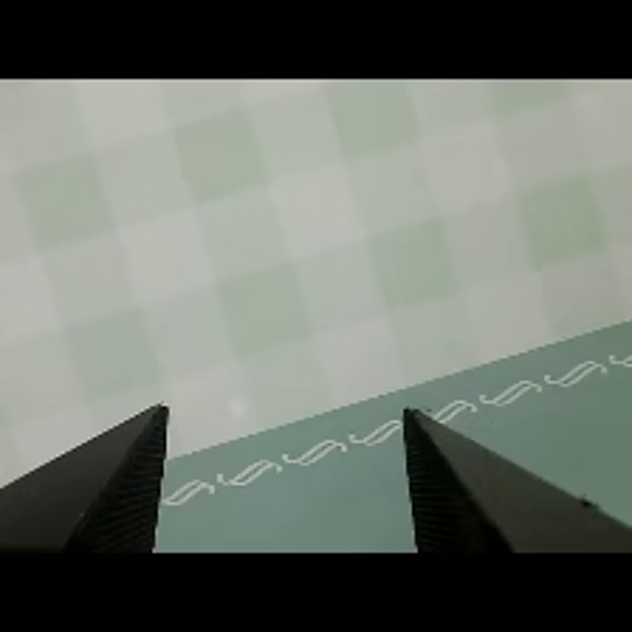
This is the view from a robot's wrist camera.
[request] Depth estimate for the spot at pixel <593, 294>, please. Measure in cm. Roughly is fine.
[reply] The depth is 34cm.
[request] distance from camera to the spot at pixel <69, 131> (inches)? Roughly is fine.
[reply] I'd say 13in.
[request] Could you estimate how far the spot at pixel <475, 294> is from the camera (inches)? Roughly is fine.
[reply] I'd say 13in.
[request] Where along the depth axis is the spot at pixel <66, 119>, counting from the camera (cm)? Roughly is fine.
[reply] Its depth is about 33cm.
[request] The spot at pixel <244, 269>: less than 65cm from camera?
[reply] Yes
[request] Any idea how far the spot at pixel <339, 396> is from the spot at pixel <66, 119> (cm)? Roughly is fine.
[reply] The distance is about 19cm.
